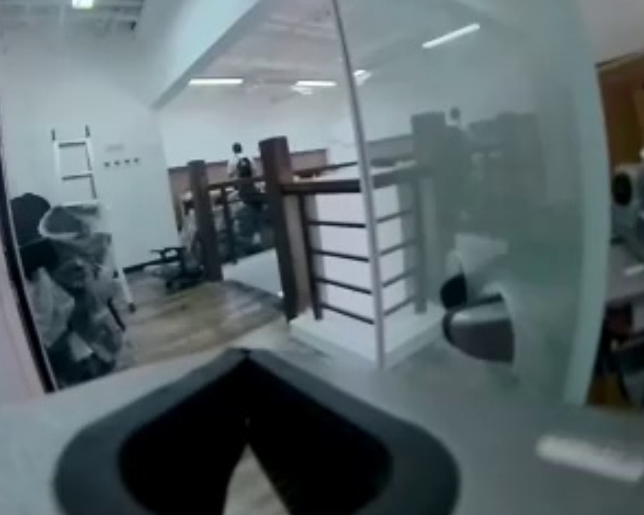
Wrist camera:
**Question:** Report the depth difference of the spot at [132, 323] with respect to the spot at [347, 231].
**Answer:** 0.45 m

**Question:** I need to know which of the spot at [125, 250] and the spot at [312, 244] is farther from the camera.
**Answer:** the spot at [125, 250]

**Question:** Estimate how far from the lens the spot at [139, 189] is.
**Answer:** 3.21 m

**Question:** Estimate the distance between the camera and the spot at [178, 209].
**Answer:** 3.53 m

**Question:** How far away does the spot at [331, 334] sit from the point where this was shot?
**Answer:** 1.88 m

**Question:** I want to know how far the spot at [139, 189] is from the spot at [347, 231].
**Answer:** 2.66 m

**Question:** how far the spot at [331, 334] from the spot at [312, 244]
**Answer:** 0.51 m

